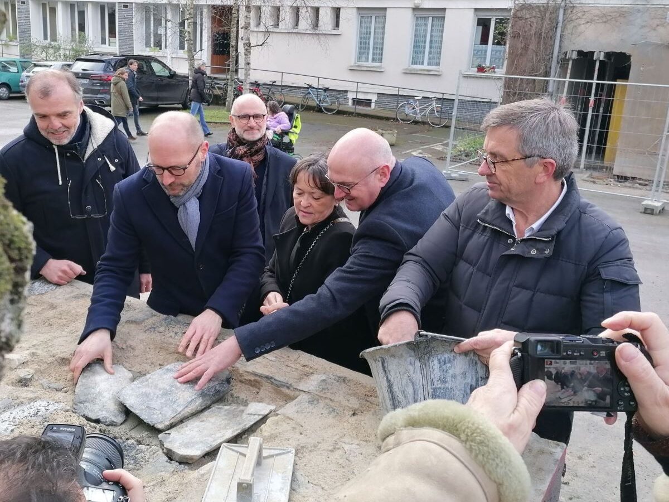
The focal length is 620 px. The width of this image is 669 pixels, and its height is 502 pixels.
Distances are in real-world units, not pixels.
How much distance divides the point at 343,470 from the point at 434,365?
0.43m

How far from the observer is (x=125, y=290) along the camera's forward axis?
2.83m

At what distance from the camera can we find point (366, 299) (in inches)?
101

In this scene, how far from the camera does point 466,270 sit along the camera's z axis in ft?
7.75

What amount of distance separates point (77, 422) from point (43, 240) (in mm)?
1622

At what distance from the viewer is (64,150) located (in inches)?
135

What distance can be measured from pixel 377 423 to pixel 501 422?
1.13 m

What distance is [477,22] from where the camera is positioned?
18.8 m

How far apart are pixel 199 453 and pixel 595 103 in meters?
10.2

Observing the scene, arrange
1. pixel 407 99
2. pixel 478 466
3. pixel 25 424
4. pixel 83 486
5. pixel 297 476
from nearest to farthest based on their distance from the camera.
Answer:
1. pixel 478 466
2. pixel 83 486
3. pixel 297 476
4. pixel 25 424
5. pixel 407 99

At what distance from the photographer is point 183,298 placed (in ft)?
10.2

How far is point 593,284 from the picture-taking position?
2.12 meters

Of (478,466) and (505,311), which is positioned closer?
(478,466)

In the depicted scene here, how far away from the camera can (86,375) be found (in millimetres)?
2547

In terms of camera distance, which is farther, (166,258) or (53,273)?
(53,273)

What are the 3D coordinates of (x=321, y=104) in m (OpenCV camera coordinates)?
(-0.42, -4.90, 20.66)

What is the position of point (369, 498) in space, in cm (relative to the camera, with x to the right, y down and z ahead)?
(5, 35, 88)

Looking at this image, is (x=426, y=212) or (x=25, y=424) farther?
(x=426, y=212)

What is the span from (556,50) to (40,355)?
1179 cm

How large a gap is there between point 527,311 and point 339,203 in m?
1.14

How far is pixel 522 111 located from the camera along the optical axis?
2.21 meters

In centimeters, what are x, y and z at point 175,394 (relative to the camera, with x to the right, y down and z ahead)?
(-62, 56, 242)

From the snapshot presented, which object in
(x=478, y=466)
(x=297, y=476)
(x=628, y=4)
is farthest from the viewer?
(x=628, y=4)
